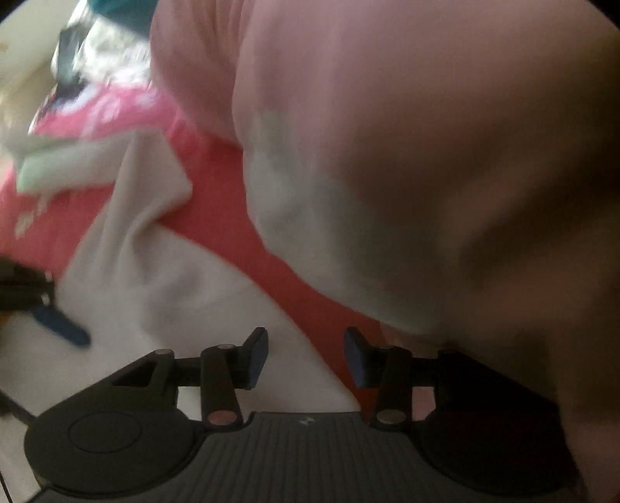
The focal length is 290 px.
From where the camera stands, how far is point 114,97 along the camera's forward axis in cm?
29.8

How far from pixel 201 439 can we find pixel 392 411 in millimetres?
44

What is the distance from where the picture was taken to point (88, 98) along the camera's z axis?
0.984 ft

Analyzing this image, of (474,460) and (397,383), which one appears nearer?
(474,460)

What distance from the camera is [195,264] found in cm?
17.8

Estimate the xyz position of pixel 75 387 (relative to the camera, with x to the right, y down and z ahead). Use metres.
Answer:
(-0.148, 0.079, 0.125)

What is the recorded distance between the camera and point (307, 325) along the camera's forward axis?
171mm

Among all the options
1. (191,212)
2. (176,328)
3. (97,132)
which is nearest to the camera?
(176,328)

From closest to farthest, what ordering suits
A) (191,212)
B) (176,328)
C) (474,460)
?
(474,460), (176,328), (191,212)

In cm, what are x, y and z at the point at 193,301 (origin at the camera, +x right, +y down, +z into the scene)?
(-7.0, 2.3, 16.6)

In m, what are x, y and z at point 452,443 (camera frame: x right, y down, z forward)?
(0.030, 0.038, 0.046)

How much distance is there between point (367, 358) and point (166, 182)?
0.692 feet

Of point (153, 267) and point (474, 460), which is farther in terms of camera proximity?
point (153, 267)

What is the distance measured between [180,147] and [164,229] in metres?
0.099

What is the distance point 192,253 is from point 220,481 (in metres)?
0.164

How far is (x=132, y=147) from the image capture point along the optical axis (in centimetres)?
20.9

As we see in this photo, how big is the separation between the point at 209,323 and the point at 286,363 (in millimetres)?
51

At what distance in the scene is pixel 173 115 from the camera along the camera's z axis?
26.9cm

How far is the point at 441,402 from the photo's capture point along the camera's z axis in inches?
2.46

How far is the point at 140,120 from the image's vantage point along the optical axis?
0.865 feet

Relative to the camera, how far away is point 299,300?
17.9 centimetres

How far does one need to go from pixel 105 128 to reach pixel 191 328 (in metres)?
0.289

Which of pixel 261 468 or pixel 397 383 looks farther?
pixel 397 383
